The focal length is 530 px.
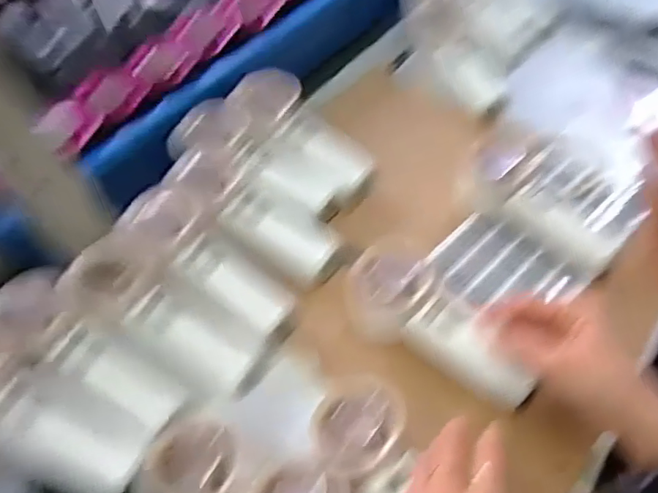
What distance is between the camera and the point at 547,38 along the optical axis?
656mm

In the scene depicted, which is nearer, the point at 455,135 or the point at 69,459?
the point at 69,459

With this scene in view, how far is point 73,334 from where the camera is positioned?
417mm

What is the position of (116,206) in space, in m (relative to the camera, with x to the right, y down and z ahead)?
(-0.160, -0.027, 0.473)

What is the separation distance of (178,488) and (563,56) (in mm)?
623

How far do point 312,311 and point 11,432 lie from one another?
0.674 ft

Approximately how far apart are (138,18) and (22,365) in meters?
0.370

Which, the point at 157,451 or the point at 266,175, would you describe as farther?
the point at 266,175

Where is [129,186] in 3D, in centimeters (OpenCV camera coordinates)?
(-15.4, -4.4, 48.7)

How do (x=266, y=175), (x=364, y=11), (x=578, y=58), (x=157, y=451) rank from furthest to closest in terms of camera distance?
(x=364, y=11), (x=578, y=58), (x=266, y=175), (x=157, y=451)

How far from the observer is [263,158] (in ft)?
1.688

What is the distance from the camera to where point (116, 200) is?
18.64 inches

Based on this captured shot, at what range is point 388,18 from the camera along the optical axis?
2.412 feet

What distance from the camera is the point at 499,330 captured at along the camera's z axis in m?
0.354

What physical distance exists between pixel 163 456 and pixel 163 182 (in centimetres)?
24.4

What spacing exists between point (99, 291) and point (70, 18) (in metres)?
0.299

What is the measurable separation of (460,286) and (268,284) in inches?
6.24

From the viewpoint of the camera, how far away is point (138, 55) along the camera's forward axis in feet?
1.938

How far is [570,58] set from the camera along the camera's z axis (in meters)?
0.644

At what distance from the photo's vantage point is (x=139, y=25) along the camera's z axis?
1.993 feet

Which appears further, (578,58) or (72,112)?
(578,58)

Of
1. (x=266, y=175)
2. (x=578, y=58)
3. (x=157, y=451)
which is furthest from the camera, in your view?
(x=578, y=58)

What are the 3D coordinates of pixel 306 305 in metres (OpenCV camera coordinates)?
(-0.015, 0.049, 0.441)
